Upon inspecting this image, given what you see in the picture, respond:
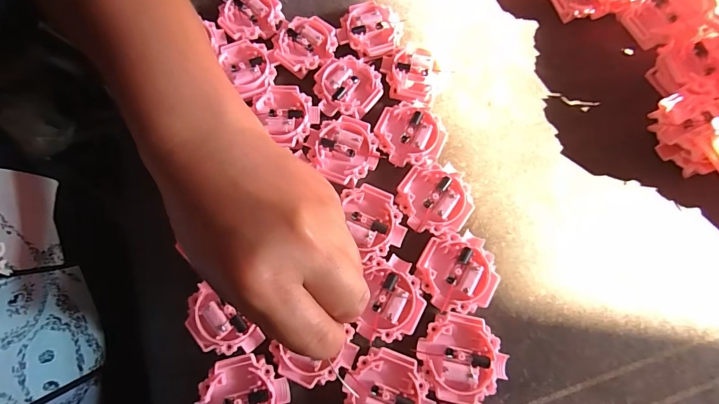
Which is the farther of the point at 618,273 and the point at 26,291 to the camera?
the point at 618,273

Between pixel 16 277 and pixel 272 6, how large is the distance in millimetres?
269

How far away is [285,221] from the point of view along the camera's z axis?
0.508 feet

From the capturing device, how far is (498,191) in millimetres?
291

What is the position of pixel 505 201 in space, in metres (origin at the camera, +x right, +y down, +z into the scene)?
(0.110, -0.001, 0.290)

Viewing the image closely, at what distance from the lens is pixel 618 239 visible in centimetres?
28.6

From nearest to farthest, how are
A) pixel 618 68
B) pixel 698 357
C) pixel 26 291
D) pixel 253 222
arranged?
pixel 253 222
pixel 26 291
pixel 698 357
pixel 618 68

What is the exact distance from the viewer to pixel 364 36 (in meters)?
0.317

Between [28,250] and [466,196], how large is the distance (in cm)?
28.7

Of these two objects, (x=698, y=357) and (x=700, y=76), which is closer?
(x=698, y=357)

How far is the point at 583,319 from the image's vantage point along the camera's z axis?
0.266m

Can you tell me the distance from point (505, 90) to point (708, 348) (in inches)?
8.98

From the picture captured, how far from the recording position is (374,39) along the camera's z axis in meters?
0.320

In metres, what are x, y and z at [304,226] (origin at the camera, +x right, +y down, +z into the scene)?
(-0.023, 0.010, 0.156)

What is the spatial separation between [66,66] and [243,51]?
76.3 cm

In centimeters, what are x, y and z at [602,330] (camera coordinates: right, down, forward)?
(16.5, 8.7, 26.4)

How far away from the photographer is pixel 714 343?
264 mm

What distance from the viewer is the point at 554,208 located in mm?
290

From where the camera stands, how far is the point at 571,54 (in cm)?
33.1

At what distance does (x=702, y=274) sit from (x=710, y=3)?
0.201 m

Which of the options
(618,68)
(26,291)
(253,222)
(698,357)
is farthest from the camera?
(618,68)

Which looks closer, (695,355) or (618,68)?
(695,355)

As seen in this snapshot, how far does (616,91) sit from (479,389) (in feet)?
0.869
